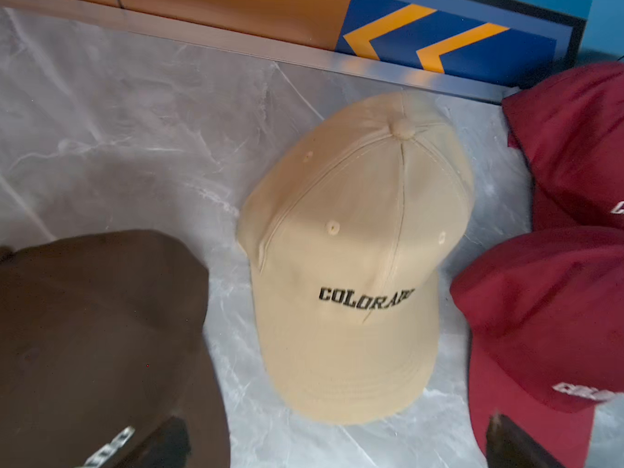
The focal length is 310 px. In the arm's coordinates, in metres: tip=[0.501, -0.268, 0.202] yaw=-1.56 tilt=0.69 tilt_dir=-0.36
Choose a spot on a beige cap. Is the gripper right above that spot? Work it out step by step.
Beige cap: at (353, 219)
Spot straight below the gripper: (280, 356)
Error right in the image: about 0.034 m
Error up in the image: about 0.089 m
Image right, in the arm's axes = (cos(yaw), sin(yaw)) = (cos(-1.56), sin(-1.56)) = (0.011, -1.000)
Image up, in the arm's axes = (-sin(yaw), cos(yaw)) = (1.000, 0.011)
Move = error right * image right + error up * image up = 0.034 * (0.011, -1.000) + 0.089 * (1.000, 0.011) = (0.089, -0.033) m
Goal = tip + move = (0.501, -0.268) + (0.089, -0.033) = (0.590, -0.301) m
Length of the move = sqrt(0.089^2 + (-0.033)^2) = 0.095 m
Lined up (within 0.02 m)? 0.095 >= 0.02, so no
